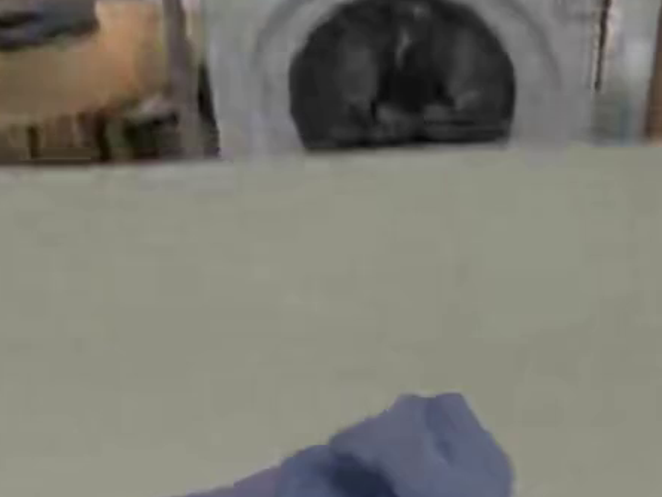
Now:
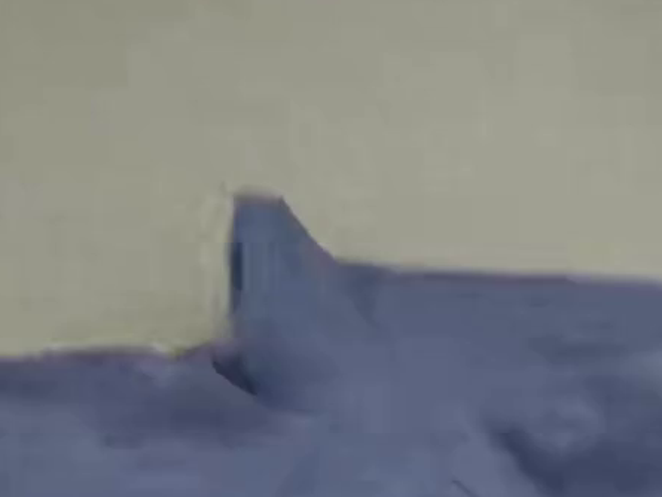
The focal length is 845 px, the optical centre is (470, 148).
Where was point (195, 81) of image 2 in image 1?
out of view
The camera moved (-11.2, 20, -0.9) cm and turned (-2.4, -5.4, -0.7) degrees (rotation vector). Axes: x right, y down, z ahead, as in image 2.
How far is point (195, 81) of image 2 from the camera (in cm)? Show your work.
Same point in image 1: out of view, so can't triangulate
Depth by eye ~ 58.2 cm
